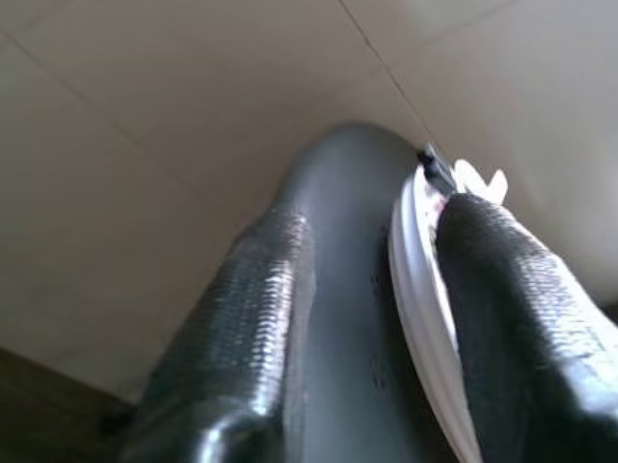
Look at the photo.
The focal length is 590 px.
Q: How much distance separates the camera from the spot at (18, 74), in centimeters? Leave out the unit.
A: 51.9
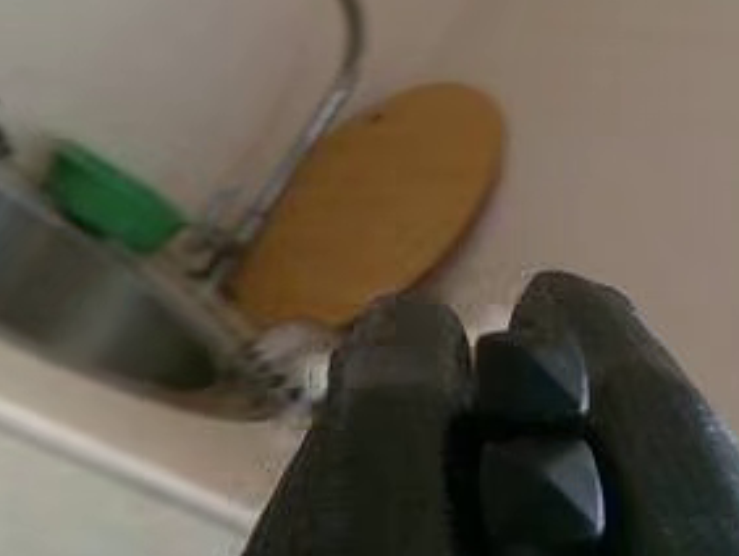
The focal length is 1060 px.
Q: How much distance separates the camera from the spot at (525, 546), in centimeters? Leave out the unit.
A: 6.4
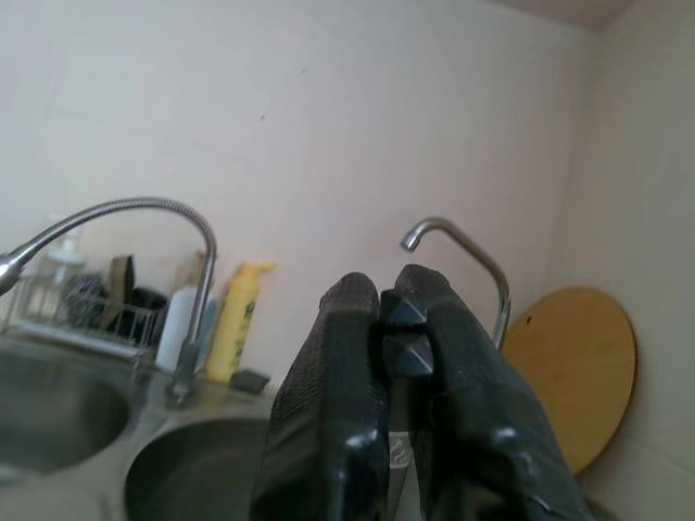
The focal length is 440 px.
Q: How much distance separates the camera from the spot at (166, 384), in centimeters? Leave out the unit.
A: 61.7
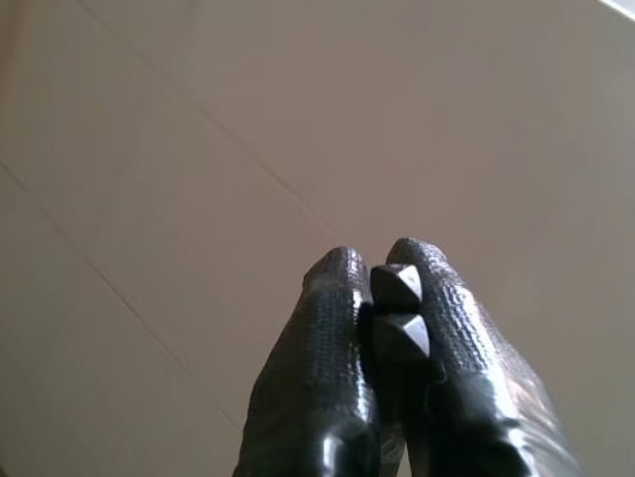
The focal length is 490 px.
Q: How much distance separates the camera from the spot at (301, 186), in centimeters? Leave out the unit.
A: 40.8
